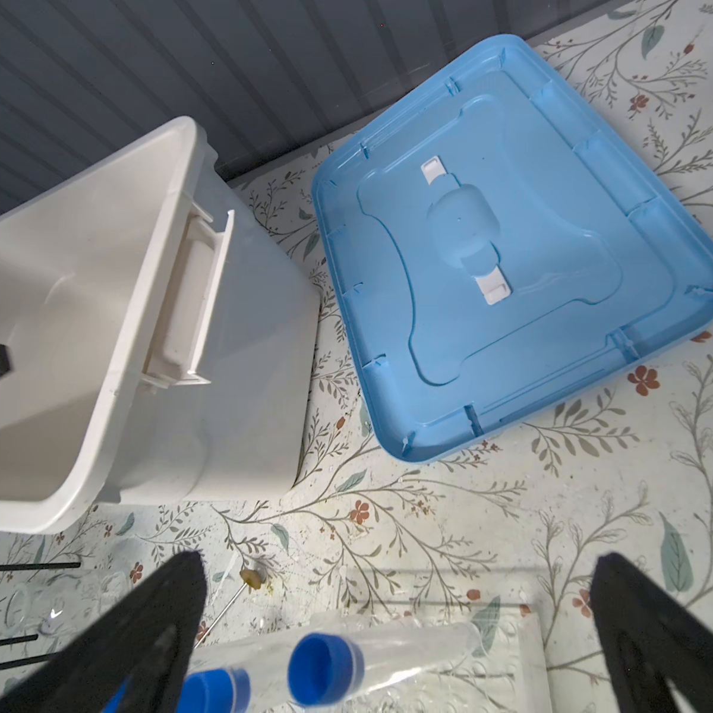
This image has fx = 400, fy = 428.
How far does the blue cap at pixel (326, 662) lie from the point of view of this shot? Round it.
Roughly 0.11 m
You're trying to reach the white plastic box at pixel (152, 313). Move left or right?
Left
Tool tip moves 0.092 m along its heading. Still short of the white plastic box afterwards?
Yep
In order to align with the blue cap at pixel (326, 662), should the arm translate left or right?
Left
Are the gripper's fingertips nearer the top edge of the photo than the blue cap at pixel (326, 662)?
Yep
